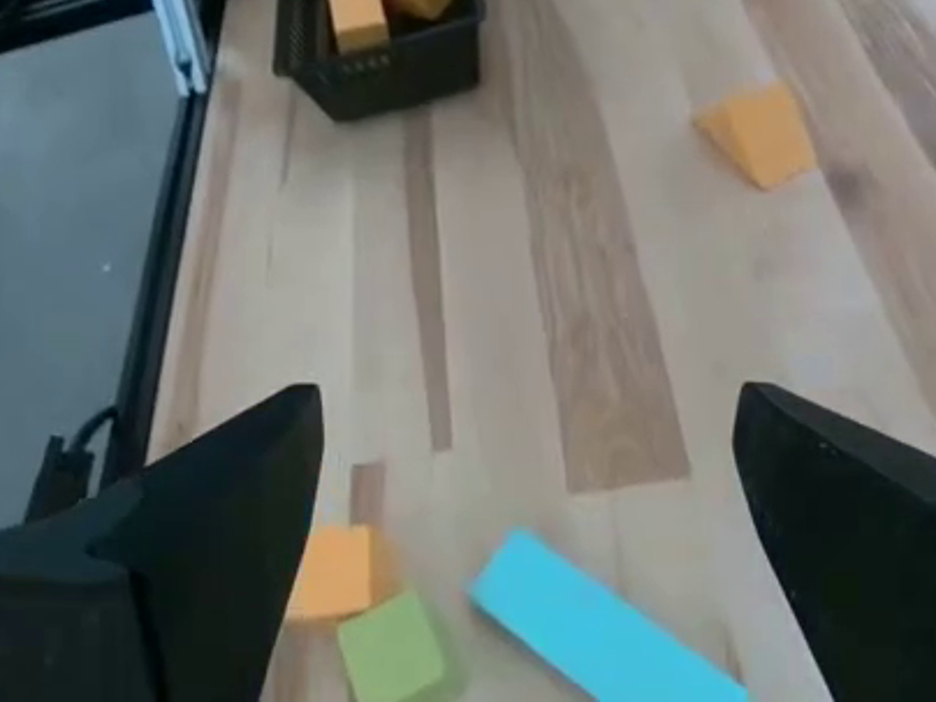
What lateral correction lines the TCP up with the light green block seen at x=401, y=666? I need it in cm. left 3.0 centimeters
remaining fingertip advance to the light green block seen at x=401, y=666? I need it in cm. 8.5 centimeters
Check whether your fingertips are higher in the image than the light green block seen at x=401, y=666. yes
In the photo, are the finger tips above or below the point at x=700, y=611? above
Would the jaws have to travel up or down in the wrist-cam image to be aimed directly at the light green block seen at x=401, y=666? down
